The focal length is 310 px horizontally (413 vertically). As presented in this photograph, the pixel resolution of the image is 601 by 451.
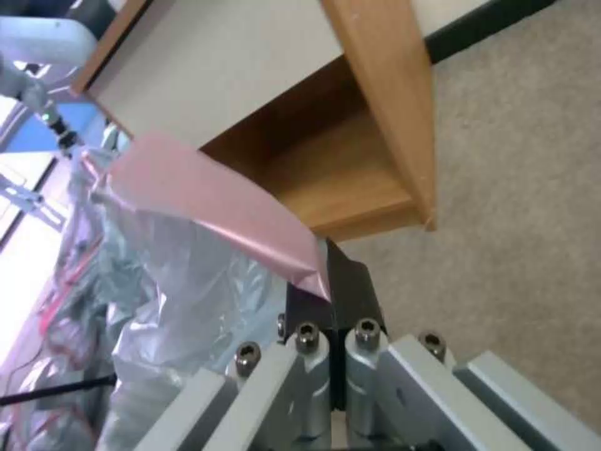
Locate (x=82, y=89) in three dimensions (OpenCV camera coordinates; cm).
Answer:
(-32.1, -15.2, 44.3)

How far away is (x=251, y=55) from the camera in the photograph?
37.0 cm

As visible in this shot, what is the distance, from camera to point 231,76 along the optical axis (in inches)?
15.54

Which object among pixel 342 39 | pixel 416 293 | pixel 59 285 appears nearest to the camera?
pixel 342 39

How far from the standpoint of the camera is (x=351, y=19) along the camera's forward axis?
342mm

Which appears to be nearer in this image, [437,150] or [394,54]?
[394,54]

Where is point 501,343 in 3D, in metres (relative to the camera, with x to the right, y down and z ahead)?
(0.263, 0.115, 0.397)

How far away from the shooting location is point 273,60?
1.213ft

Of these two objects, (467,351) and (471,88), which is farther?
(471,88)

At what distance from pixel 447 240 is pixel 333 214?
0.196 metres

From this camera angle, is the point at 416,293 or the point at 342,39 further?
the point at 416,293

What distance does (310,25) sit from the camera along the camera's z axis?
1.098ft

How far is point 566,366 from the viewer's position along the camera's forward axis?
351 mm

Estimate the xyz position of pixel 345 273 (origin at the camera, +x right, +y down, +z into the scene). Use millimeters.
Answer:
(18, 14, 122)

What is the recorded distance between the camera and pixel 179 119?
0.462 metres

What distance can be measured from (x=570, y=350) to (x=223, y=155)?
62.9 cm

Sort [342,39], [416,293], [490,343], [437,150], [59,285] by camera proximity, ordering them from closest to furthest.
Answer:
[342,39] → [490,343] → [416,293] → [437,150] → [59,285]

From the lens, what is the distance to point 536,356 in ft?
1.215

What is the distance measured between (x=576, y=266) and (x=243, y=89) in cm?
46.5

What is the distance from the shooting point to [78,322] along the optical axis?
86.8 cm

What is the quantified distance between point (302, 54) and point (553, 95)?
43.9 centimetres

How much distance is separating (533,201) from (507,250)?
7.2 cm

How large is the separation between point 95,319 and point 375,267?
784 mm
